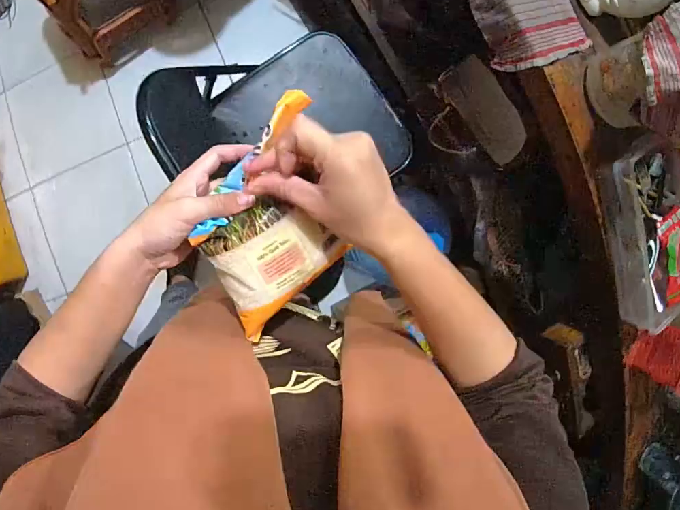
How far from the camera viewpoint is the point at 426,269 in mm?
310

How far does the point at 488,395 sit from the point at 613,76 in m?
0.47

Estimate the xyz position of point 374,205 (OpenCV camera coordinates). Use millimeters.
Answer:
(24, -34, 287)

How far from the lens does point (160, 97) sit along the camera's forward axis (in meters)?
0.57

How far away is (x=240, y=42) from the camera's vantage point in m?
1.30

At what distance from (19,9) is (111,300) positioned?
64.32 inches

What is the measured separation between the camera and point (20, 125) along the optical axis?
3.788ft

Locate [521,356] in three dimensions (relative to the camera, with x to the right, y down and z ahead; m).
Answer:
(0.171, 0.093, 0.353)

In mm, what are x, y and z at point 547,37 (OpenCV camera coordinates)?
(337, -311, 521)

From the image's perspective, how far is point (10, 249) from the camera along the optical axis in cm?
109.5

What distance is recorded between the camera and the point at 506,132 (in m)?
0.84

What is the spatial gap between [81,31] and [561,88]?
117.1 cm

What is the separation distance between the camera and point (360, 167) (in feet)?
0.90

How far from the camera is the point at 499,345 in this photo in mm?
340

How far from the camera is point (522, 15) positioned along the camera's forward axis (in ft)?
1.66

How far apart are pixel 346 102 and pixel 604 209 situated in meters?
0.62
